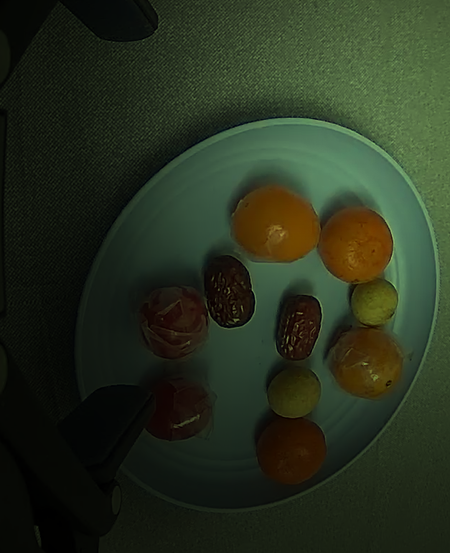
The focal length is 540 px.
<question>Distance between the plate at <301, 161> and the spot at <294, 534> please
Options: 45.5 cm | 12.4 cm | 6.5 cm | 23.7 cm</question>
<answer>23.7 cm</answer>
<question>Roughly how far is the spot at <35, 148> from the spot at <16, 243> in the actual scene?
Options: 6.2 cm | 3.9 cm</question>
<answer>3.9 cm</answer>
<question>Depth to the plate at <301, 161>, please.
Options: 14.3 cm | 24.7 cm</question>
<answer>24.7 cm</answer>
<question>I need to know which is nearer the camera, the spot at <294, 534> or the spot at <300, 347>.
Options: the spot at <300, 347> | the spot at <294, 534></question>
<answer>the spot at <300, 347></answer>
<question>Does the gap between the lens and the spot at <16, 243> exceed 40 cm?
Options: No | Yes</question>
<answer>No</answer>
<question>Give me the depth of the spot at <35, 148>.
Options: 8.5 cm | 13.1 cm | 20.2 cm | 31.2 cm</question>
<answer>20.2 cm</answer>
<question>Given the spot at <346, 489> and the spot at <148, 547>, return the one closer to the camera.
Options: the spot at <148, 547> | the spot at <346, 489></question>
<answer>the spot at <148, 547></answer>
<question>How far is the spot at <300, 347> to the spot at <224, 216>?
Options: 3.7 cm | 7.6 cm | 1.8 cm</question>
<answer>7.6 cm</answer>
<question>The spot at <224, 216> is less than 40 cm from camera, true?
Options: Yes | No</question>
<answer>Yes</answer>
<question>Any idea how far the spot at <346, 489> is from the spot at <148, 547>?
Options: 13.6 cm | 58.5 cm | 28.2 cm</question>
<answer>13.6 cm</answer>
